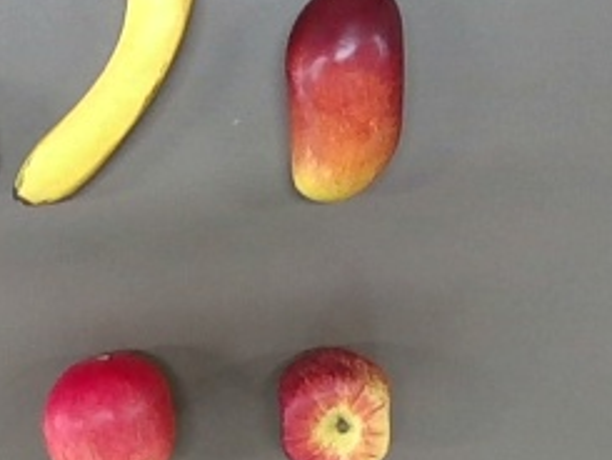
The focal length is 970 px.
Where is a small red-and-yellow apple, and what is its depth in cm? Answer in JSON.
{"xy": [333, 388], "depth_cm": 53.5}
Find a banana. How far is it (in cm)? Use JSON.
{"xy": [66, 158], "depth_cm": 53.8}
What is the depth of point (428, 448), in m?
0.595
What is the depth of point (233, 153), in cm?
56.6
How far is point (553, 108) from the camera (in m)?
0.552
